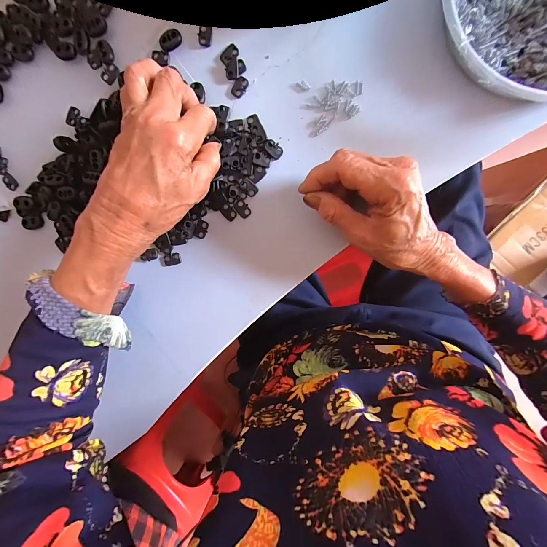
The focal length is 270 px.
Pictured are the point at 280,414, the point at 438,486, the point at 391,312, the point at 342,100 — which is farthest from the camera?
the point at 391,312

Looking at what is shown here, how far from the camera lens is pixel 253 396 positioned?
1.260 ft

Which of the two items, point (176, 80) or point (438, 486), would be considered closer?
point (438, 486)

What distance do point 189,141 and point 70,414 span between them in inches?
9.16

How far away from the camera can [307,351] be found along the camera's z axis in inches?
13.92

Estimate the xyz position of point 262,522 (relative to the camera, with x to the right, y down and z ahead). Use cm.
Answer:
(-0.7, 16.3, 17.9)

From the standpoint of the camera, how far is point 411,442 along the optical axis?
18.9 centimetres

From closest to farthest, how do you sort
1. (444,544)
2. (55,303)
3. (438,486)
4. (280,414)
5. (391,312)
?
(444,544), (438,486), (55,303), (280,414), (391,312)

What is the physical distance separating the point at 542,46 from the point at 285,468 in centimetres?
38.3

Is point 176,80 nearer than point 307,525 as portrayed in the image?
No

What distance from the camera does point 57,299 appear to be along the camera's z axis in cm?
19.5

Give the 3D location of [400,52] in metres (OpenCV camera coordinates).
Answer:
(0.109, -0.190, 0.235)

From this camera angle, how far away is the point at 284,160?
266 mm

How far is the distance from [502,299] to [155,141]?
293mm

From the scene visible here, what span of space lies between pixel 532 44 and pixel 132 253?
0.347m

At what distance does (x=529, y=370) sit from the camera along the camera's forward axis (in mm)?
251

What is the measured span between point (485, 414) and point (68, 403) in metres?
0.335

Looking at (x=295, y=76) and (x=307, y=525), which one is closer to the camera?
(x=307, y=525)

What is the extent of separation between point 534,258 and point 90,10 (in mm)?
694

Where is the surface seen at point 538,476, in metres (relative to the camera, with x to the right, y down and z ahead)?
(0.174, 0.134, 0.180)

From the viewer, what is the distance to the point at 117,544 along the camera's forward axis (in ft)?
0.605

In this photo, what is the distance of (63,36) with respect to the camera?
0.873 ft

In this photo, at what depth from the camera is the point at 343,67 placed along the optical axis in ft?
0.810
